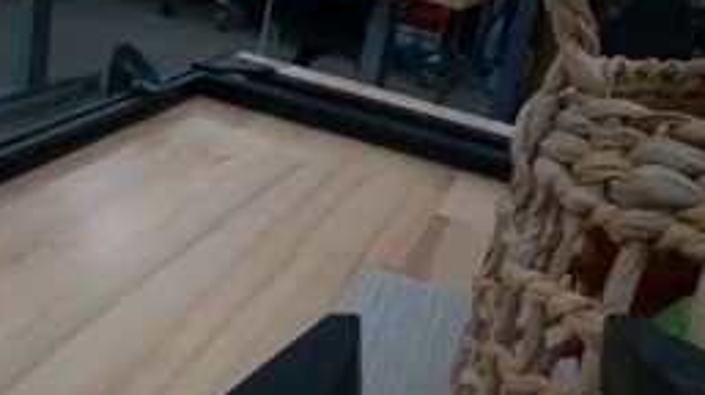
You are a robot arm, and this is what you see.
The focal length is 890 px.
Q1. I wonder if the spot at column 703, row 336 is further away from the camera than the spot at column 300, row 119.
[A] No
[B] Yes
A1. A

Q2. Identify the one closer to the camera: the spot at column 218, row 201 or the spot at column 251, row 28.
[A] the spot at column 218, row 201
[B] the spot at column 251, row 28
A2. A

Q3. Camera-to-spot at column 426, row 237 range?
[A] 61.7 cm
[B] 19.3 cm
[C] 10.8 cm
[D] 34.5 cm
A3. A

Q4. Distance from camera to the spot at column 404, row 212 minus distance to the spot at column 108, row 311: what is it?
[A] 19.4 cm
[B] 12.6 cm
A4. A

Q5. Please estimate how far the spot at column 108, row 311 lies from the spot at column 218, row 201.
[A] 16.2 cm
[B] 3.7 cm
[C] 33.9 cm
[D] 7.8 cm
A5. A

